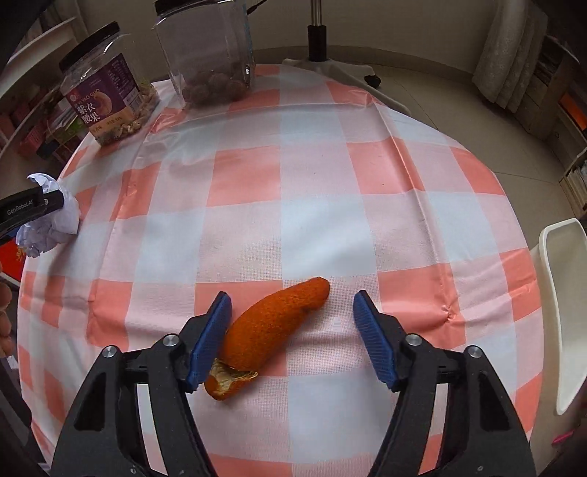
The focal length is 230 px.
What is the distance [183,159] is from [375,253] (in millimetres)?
175

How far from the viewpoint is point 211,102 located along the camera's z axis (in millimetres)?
217

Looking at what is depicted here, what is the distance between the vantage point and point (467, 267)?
118mm

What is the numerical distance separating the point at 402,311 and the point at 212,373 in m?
0.106

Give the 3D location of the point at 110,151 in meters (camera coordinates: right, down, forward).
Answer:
(-0.240, -0.116, 0.207)

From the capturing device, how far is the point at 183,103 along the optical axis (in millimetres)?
223

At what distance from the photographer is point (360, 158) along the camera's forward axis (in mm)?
163

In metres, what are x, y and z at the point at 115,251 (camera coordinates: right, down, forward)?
(-0.144, 0.010, 0.141)

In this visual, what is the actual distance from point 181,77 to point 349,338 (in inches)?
11.62

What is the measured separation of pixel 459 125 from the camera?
58.9cm

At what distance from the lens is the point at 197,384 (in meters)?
0.061

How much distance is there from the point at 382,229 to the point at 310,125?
0.374 feet

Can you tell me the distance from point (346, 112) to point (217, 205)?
147 mm

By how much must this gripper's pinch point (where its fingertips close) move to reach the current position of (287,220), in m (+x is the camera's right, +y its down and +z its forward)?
(-0.005, -0.049, 0.014)

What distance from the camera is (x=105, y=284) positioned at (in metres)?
0.130

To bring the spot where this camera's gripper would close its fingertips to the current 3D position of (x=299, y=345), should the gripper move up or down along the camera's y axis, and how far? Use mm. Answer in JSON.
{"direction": "down", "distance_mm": 19}

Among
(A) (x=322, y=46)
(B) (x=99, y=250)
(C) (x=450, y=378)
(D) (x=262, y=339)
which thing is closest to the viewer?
(C) (x=450, y=378)

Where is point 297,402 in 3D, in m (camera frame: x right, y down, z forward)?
(0.002, 0.085, 0.096)

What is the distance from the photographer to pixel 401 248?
0.128m

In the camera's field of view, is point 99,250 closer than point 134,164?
Yes

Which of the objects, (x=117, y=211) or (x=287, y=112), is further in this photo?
(x=287, y=112)

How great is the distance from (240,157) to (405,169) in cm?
13.1

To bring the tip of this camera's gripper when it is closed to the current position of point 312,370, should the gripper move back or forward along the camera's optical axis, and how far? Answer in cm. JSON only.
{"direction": "back", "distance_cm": 2.6}

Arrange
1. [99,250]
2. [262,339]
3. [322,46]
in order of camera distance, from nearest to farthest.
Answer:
1. [262,339]
2. [99,250]
3. [322,46]

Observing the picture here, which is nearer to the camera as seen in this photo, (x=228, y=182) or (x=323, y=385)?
(x=323, y=385)

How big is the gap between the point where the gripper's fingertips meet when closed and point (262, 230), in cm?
4.9

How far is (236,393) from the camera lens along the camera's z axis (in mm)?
99
